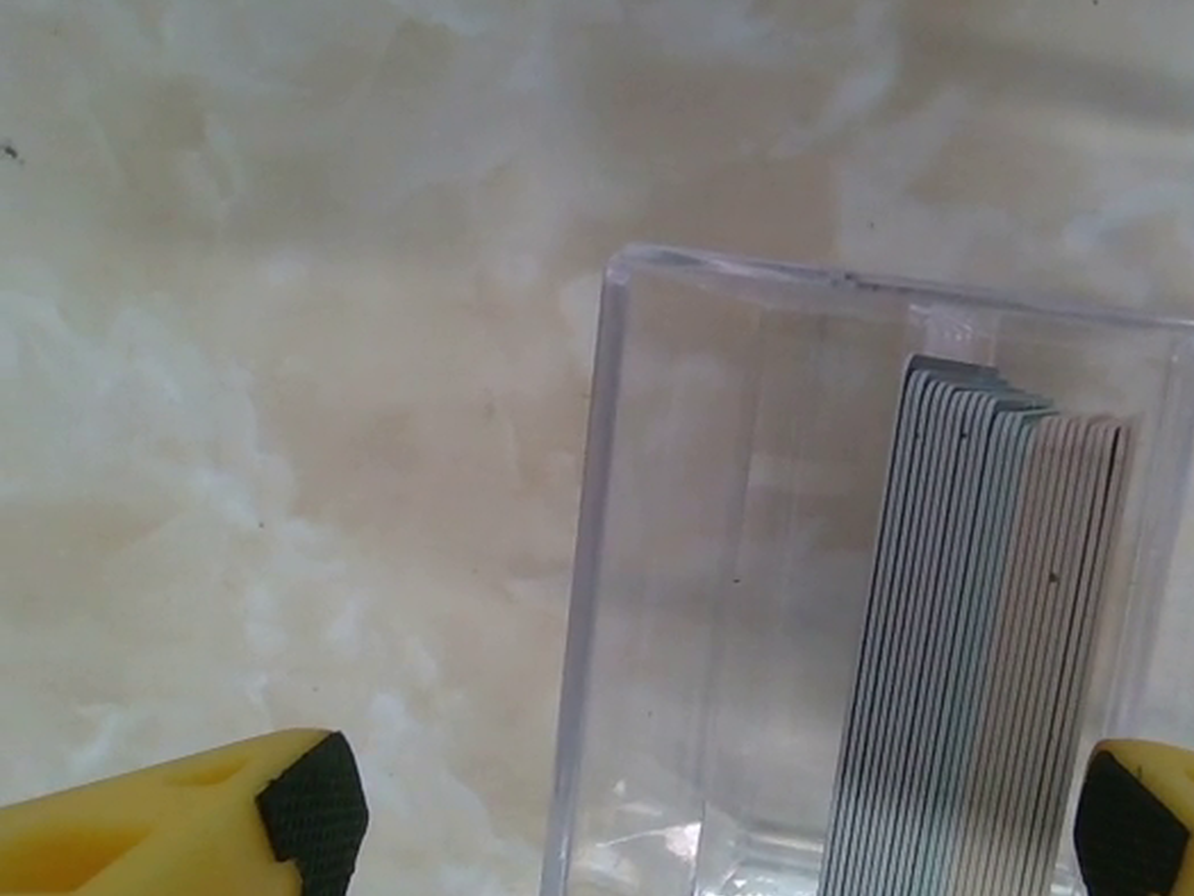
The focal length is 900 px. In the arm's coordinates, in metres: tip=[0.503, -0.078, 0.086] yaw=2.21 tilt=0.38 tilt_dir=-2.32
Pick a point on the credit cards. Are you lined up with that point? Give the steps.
Credit cards: at (974, 676)
Going straight down, the gripper lands at: (743, 613)
Gap right in the picture ≈ 0.026 m
Gap up in the picture ≈ 0.012 m, after correcting for the viewing angle (in raw pixels, the point is below the landing spot)
Picture right, in the arm's axes = (cos(yaw), sin(yaw)) = (cos(2.21), sin(2.21)) = (-0.597, 0.803)
Picture up, in the arm's axes = (-sin(yaw), cos(yaw)) = (-0.803, -0.597)
Move = gap right * picture right + gap up * picture up = 0.026 * (-0.597, 0.803) + 0.012 * (-0.803, -0.597) = (-0.025, 0.014) m
Goal = tip + move = (0.503, -0.078) + (-0.025, 0.014) = (0.478, -0.064) m
Length of the move = sqrt((-0.025)^2 + 0.014^2) = 0.029 m
Lined up (within 0.02 m)? 0.029 >= 0.02, so no
